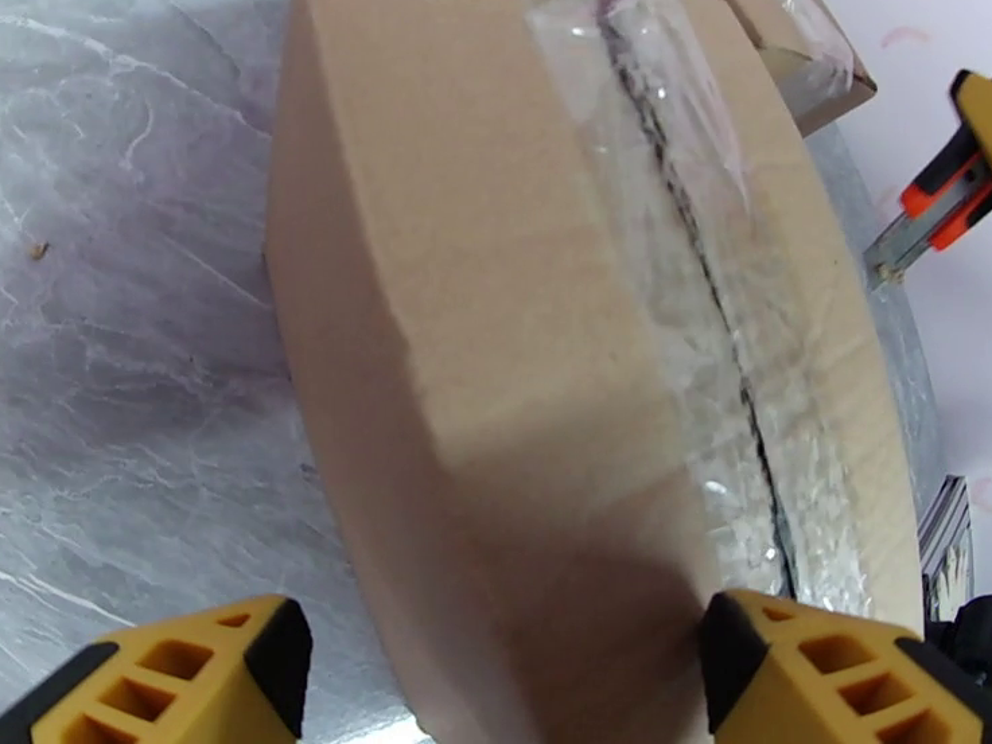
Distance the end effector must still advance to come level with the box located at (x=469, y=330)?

0.02 m

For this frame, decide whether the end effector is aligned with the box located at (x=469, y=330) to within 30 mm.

no

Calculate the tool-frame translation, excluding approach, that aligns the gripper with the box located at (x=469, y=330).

left by 0.01 m, then up by 0.05 m

